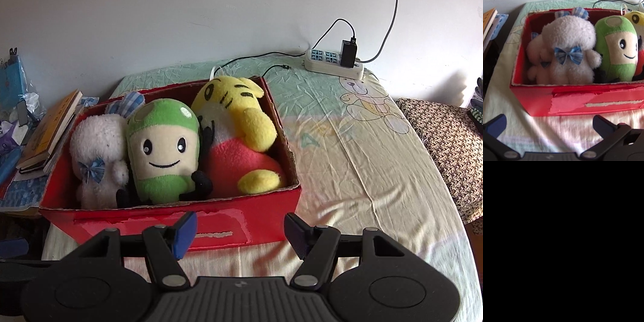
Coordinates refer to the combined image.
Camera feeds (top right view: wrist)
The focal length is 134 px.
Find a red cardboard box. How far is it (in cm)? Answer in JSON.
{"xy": [582, 100], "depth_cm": 20.2}
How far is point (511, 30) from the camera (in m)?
0.462
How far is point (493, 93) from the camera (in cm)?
32.9
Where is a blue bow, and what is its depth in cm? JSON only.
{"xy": [576, 56], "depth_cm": 18.6}
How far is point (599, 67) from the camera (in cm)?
19.4
